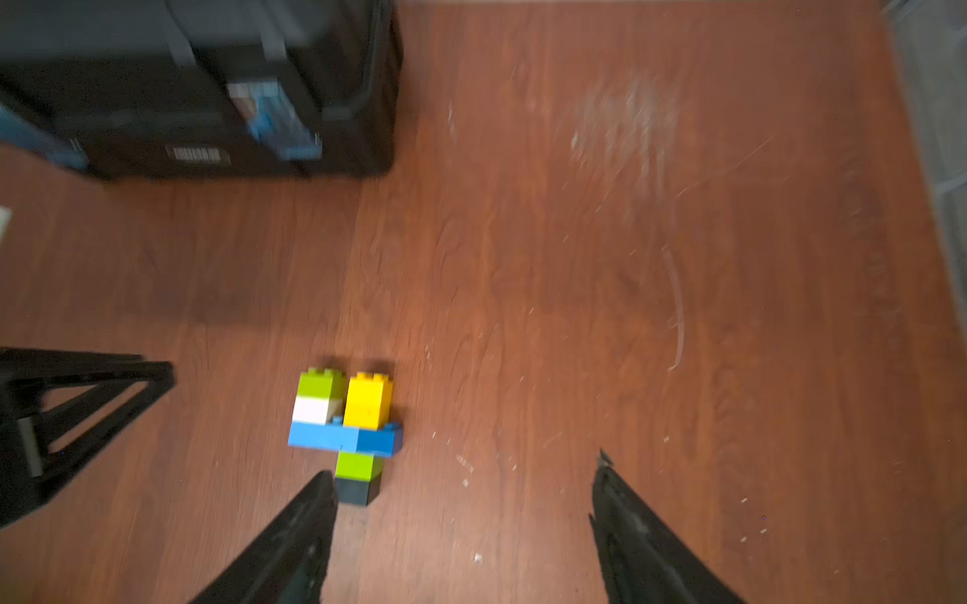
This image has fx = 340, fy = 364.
jaw tips to the small blue brick seen at <381, 443> forward along the tool axis ... 15 centimetres
the green brick seen at <320, 384> distance along gripper axis ... 18 centimetres
the green brick seen at <320, 384> horizontal side vs hand ... Left
the small blue brick seen at <381, 443> sideways distance from gripper ... 8 centimetres left
